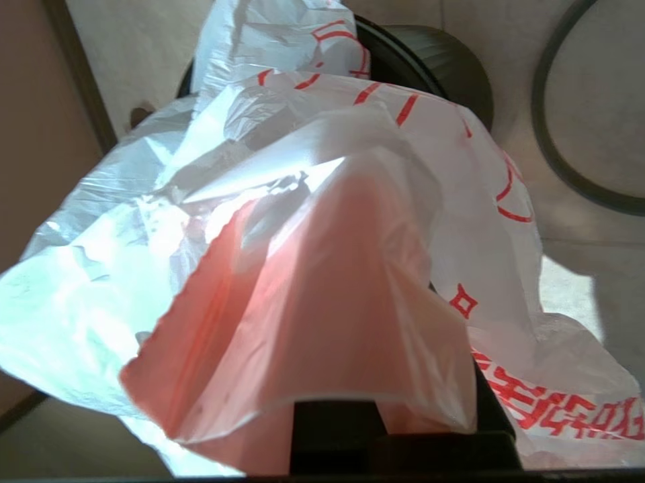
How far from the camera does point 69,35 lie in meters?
0.761

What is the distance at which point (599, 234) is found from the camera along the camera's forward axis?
1.646 ft

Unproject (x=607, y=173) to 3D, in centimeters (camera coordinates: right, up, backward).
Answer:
(31.2, 7.5, -47.0)

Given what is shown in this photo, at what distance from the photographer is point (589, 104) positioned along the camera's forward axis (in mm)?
450

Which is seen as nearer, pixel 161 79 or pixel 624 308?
pixel 624 308

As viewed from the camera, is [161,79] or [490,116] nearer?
[490,116]

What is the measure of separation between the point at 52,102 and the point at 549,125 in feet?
2.474

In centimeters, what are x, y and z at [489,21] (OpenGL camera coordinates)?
(17.9, 23.7, -46.3)

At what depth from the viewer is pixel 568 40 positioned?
0.436 m

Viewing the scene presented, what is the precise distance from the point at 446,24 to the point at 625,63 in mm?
185

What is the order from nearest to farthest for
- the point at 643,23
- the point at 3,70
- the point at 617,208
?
the point at 643,23 → the point at 617,208 → the point at 3,70

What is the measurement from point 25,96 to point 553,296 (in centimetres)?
84.0

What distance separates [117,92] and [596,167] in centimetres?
78.0

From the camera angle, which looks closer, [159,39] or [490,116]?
[490,116]

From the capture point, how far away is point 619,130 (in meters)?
0.447

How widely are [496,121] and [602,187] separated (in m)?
0.139

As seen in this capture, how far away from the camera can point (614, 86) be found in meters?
0.432

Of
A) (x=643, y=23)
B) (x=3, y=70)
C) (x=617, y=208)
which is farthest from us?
(x=3, y=70)

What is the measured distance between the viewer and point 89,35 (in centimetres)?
77.4

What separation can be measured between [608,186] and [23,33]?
864mm

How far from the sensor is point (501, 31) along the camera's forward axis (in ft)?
1.515

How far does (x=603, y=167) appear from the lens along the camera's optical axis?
1.540 feet

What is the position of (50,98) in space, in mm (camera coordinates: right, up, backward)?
(-453, 239, -729)
